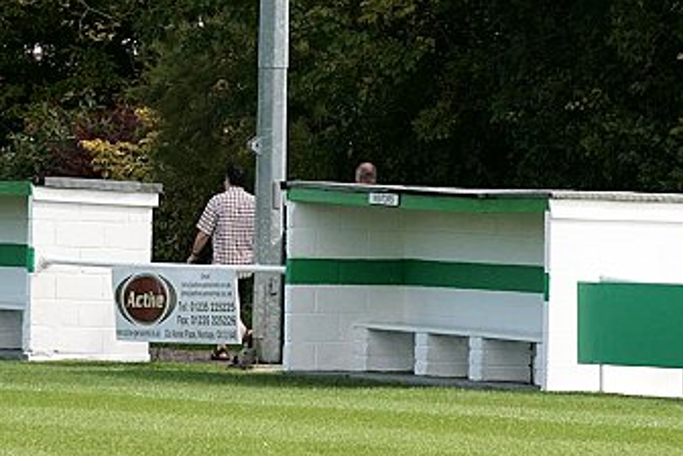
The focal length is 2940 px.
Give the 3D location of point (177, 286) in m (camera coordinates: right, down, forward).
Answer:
(-1.48, 0.52, 26.53)

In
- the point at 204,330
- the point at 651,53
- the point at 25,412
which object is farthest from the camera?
the point at 651,53

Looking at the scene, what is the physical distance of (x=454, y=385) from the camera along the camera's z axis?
84.0 ft

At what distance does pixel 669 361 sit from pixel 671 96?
13894 mm

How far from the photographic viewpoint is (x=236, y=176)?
30.2 meters

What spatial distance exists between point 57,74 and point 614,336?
3148cm

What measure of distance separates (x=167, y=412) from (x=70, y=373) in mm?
5279

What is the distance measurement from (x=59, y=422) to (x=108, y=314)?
9.24 meters

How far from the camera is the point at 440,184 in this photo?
41.2 metres

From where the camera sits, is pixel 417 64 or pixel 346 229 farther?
pixel 417 64

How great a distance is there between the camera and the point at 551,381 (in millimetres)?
24440

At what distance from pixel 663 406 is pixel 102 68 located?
3171 centimetres

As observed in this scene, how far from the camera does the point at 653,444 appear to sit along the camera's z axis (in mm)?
18365

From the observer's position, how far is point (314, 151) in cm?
4131

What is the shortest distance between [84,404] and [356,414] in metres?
2.02

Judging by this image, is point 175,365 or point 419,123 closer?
point 175,365

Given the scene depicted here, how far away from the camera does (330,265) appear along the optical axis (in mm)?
26997

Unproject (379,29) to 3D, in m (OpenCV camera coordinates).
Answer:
(0.51, -2.69, 39.99)

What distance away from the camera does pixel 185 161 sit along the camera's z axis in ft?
140

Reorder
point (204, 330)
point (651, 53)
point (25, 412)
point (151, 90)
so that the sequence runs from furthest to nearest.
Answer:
point (151, 90), point (651, 53), point (204, 330), point (25, 412)

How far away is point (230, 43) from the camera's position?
133ft

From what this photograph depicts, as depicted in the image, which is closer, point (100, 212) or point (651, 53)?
point (100, 212)

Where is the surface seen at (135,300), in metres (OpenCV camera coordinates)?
(-1.87, 0.66, 26.72)
